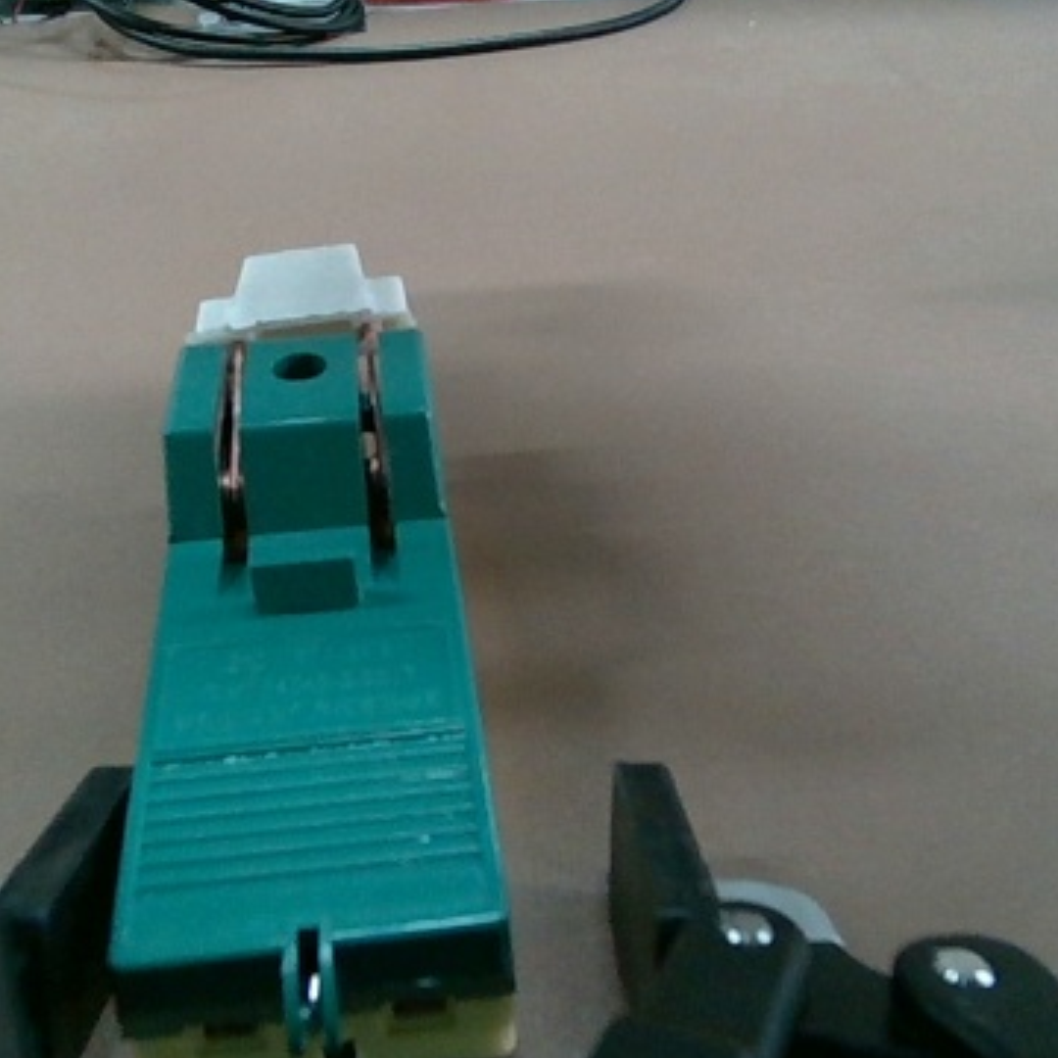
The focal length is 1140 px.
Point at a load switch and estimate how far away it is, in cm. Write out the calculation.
Location: (310, 747)
Opposite edges: (149, 688), (471, 652)
Size in the image = √((471 − 149)² + (688 − 652)²) = 324 px
Actual size ≈ 4.2 cm
Depth = focal length × actual size / size in the image = 1140 × 4.2 / 324 = 14.8 cm
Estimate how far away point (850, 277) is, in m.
0.308
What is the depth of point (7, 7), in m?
0.570
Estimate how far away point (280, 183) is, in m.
0.376
